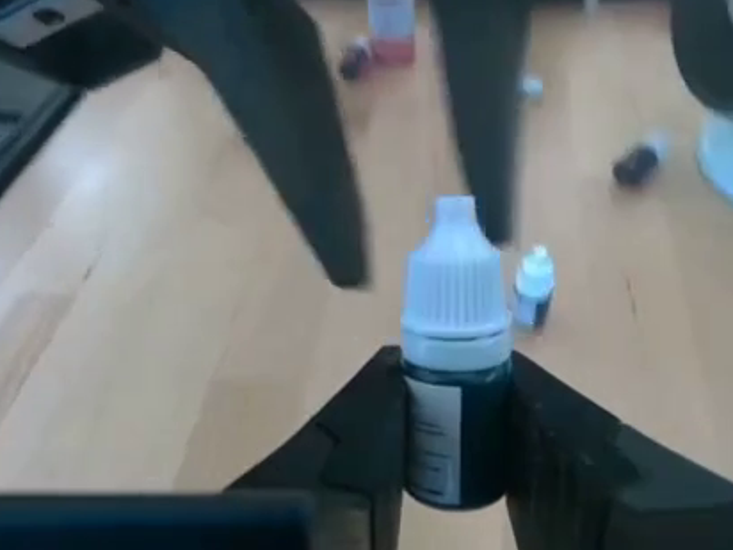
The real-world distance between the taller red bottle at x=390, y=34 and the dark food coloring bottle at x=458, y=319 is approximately 40.7 centimetres.
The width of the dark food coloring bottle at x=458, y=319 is 1.7 centimetres.
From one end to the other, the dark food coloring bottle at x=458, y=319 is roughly 5.1 centimetres.
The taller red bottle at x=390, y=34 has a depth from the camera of 44.5 centimetres.
